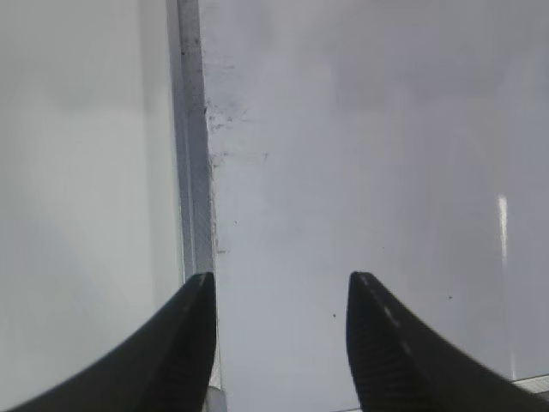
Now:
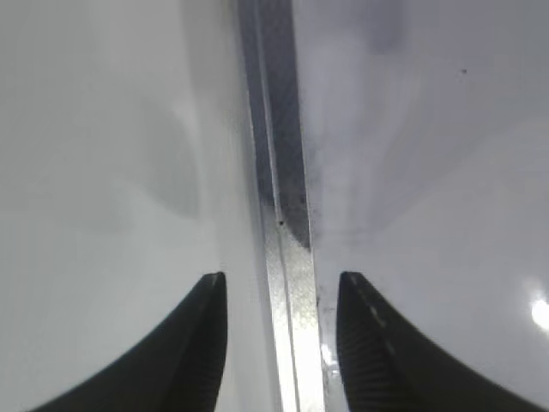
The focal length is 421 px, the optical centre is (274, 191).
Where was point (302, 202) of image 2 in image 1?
[200, 62]
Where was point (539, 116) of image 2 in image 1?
[345, 29]
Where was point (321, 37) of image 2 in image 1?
out of view
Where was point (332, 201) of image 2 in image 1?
[219, 63]
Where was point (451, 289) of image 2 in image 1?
[299, 135]
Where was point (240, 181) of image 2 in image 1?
[161, 48]
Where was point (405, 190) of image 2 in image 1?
[266, 63]
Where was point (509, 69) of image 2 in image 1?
[324, 0]
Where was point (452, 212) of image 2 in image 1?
[297, 81]
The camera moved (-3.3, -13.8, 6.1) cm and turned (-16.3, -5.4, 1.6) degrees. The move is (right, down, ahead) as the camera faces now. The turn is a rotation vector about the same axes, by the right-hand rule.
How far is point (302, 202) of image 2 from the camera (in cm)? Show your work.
Match in image 1: (200, 62)
Lens distortion: small
With the camera's turn undone = (200, 62) rotated by (16.3, 5.4, -1.6) degrees = (227, -81)
Parallax in y = -81 - 202 = -283 px
Pixels from centre = -81 - 191 = -272 px
Depth = (focal length * move down - pixels from centre * move ahead) / parallax = (421 * (-13.8) - (-272) * 6.1) / (-283) = (-5809.8 - (-1659.2)) / (-283) = -4150.6 / (-283) = 14.7 cm
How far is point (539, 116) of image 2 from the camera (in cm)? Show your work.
Match in image 1: (345, 29)
Lens distortion: small
With the camera's turn undone = (345, 29) rotated by (16.3, 5.4, -1.6) degrees = (396, -140)
Parallax in y = -140 - 116 = -256 px
Pixels from centre = -140 - 191 = -331 px
Depth = (focal length * move down - pixels from centre * move ahead) / parallax = (421 * (-13.8) - (-331) * 6.1) / (-256) = (-5809.8 - (-2019.1)) / (-256) = -3790.7 / (-256) = 14.8 cm
